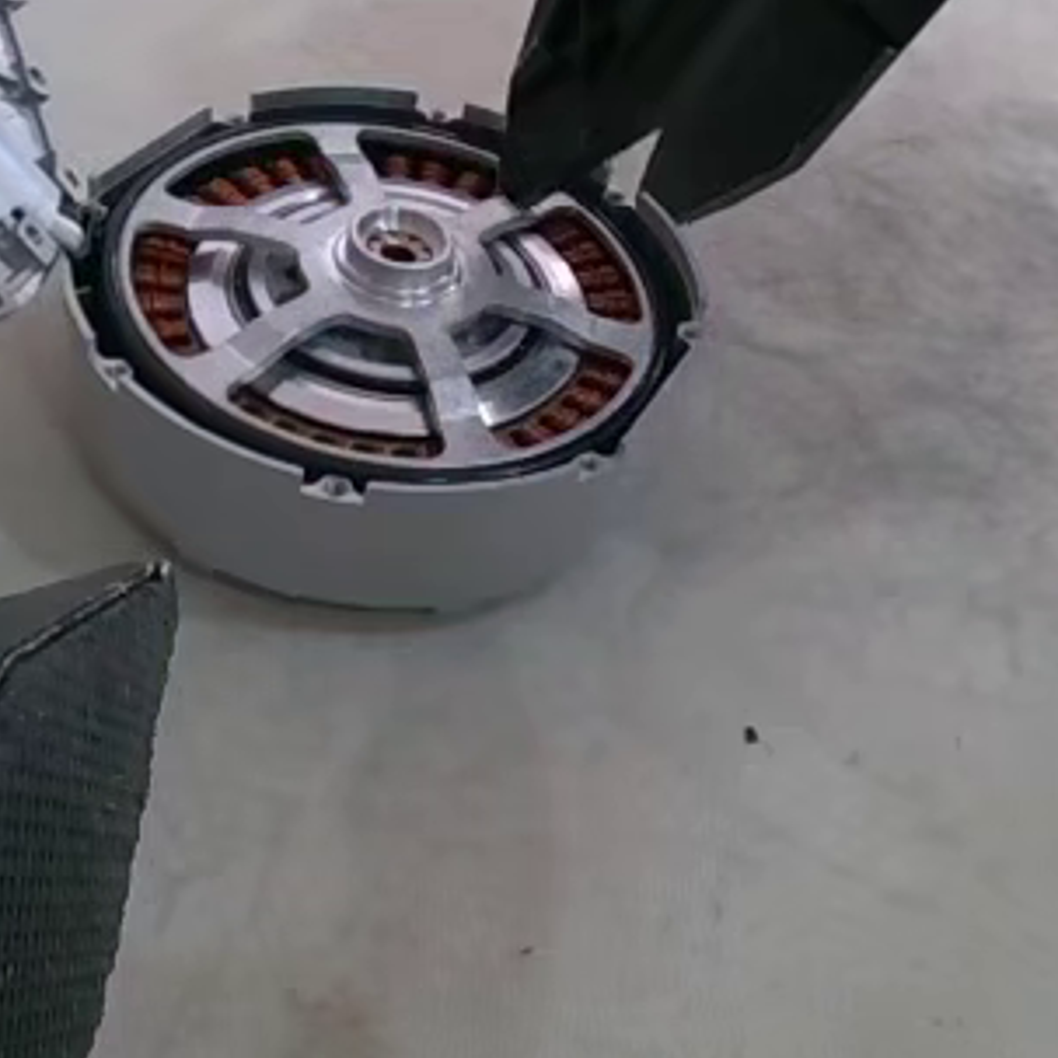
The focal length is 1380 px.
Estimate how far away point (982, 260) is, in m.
0.315
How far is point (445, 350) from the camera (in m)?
0.209
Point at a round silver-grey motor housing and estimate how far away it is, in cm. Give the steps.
Position in the image: (375, 382)
Edges: (70, 287), (661, 412)
Size in pixels = √((661 − 70)² + (412 − 287)²) = 604 px
Actual size ≈ 9.1 cm
Distance from the camera = focal length × actual size ÷ size in pixels = 1380 × 9.1 ÷ 604 = 20.8 cm
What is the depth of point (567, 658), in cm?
21.5
